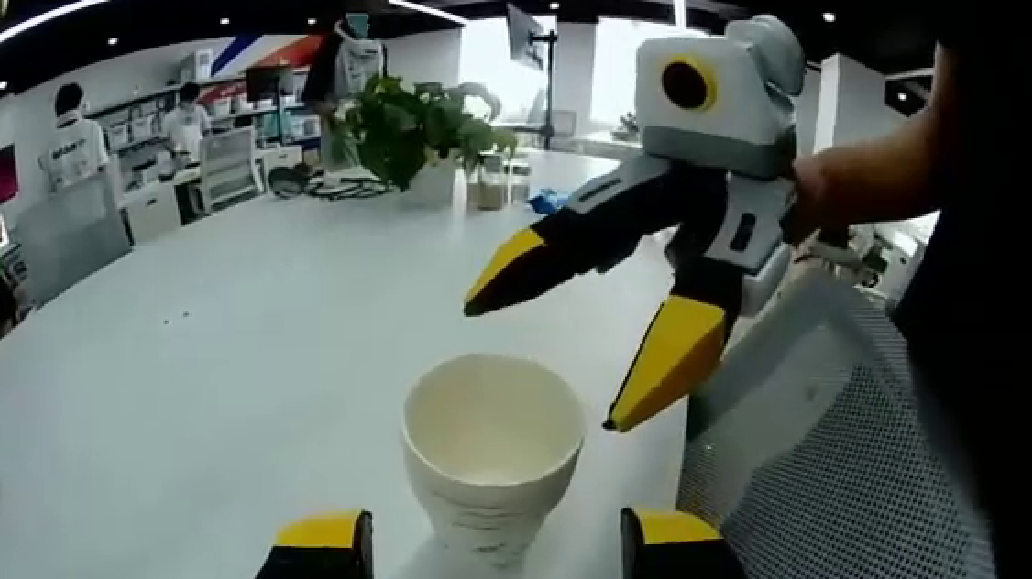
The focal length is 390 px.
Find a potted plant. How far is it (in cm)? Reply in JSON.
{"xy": [404, 134], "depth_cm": 66.7}
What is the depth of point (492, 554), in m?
0.167
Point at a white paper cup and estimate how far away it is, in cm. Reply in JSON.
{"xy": [494, 427], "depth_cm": 17.3}
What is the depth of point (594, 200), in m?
0.176
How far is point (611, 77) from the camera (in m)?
4.409
